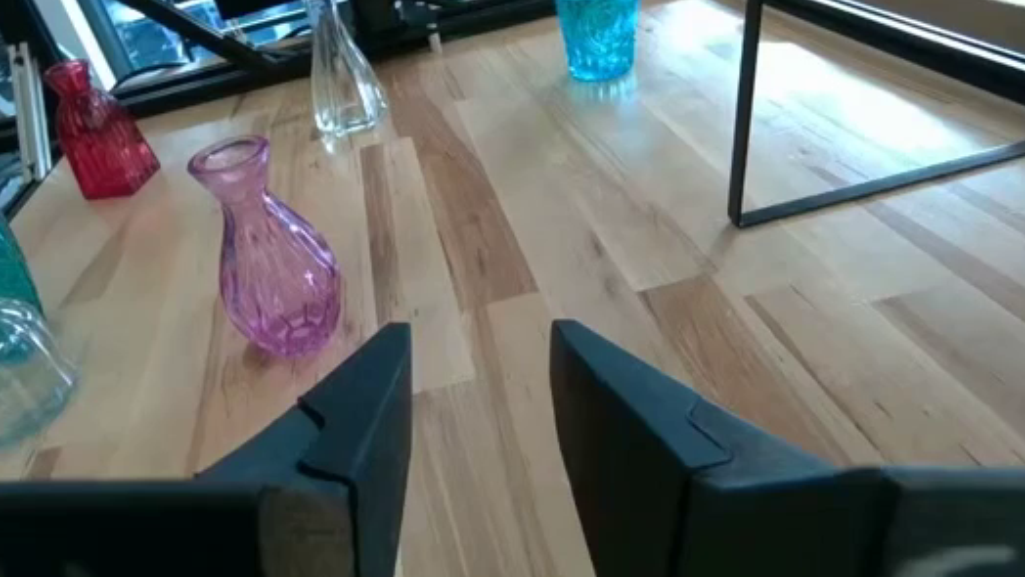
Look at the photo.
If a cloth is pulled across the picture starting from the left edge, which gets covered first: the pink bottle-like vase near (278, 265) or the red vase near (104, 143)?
the red vase
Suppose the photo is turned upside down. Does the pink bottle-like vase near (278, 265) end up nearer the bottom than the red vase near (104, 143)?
no
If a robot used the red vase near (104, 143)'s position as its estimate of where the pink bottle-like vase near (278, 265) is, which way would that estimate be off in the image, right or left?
left
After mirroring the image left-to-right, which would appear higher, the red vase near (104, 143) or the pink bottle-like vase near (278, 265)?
the red vase
